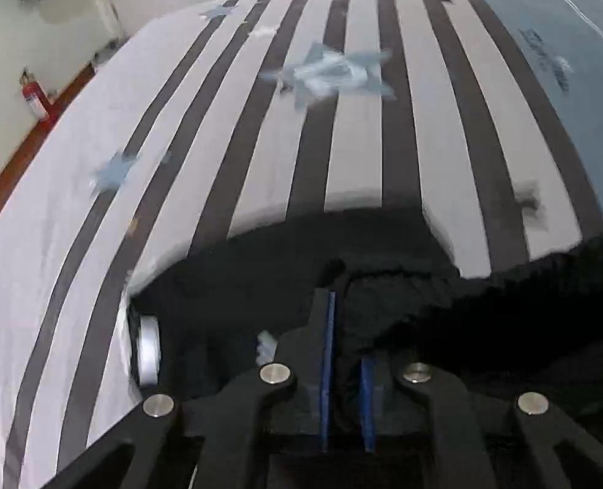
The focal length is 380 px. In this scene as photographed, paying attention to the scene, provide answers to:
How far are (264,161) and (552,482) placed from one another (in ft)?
1.522

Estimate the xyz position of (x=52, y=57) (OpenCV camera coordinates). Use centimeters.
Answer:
(-156.7, -105.5, 173.9)

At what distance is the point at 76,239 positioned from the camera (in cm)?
46.3

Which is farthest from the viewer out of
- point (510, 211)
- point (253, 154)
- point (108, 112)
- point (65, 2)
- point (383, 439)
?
point (65, 2)

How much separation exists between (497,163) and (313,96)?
284mm

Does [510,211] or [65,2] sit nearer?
[510,211]

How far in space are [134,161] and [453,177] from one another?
0.453m

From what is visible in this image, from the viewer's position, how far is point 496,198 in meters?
0.366

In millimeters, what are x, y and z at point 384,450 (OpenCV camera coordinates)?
(15, 40, 65)

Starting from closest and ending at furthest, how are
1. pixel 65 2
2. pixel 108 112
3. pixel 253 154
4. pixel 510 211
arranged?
pixel 510 211, pixel 253 154, pixel 108 112, pixel 65 2

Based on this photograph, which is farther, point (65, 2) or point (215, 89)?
point (65, 2)

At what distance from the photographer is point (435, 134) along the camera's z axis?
0.440 meters

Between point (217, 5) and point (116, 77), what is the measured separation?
374mm

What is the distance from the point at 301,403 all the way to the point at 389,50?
0.639m

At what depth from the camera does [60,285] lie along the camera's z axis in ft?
1.385

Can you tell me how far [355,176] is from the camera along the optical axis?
43.0cm

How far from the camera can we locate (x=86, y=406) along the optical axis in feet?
1.052

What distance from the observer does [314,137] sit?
0.480m

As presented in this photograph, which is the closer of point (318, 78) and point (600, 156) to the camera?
point (600, 156)

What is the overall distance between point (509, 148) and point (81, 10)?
261.6 centimetres

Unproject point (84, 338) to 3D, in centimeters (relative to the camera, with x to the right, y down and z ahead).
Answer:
(-24.6, 11.1, 37.0)

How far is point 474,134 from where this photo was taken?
0.427m

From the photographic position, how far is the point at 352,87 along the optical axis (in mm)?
530
